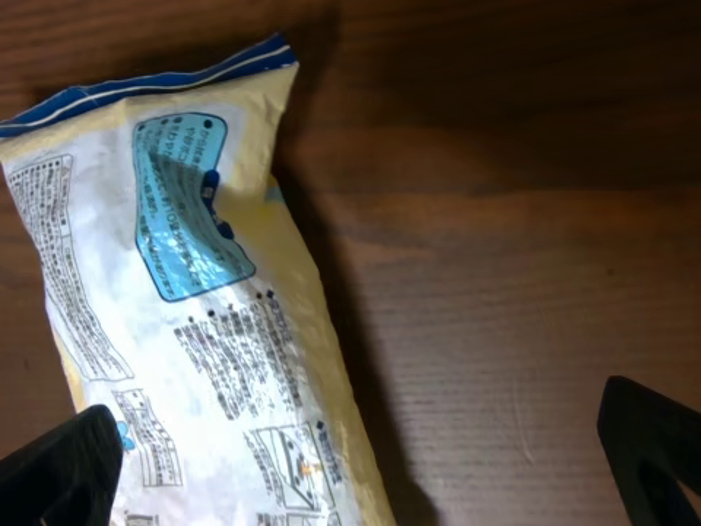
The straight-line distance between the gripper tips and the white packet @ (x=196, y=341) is 2.8 inches.
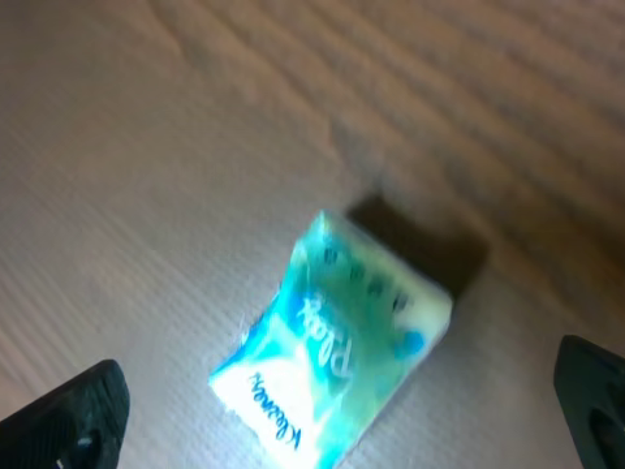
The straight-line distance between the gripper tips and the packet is 1.3 inches.
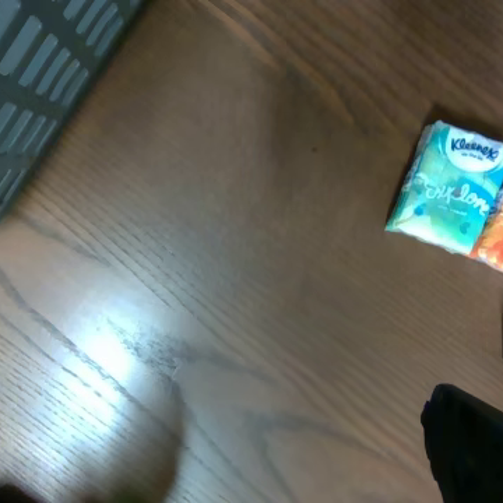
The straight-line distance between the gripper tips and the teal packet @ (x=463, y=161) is 10.4 inches.
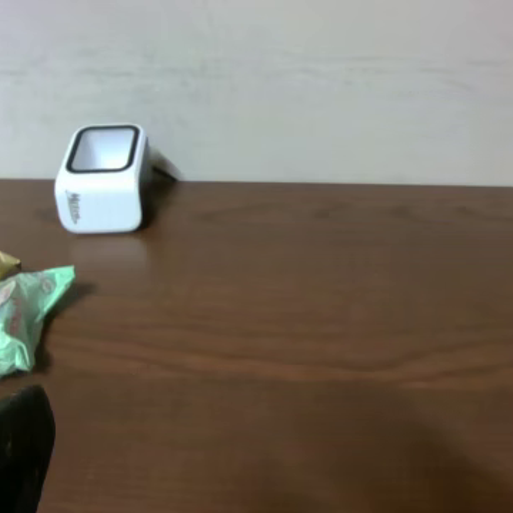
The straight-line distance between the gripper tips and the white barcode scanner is 17.2 inches.
